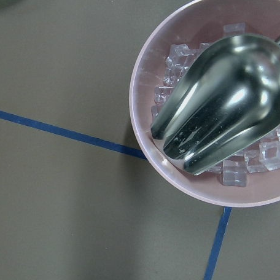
The pink bowl at pixel (x=147, y=70) and pixel (x=270, y=220): which of them is farther from the lens? Pixel (x=270, y=220).
checking depth order, pixel (x=245, y=224) or pixel (x=276, y=58) nearer the camera? Pixel (x=276, y=58).
Which has more distance from the camera: pixel (x=49, y=57) or the metal scoop at pixel (x=227, y=107)? Pixel (x=49, y=57).
Compute the depth of pixel (x=37, y=196) in camera coordinates. Use cm. Approx. 37.2 cm.
how far away is pixel (x=153, y=180) from the camera in this shot
Use cm. Approx. 36.3 cm.
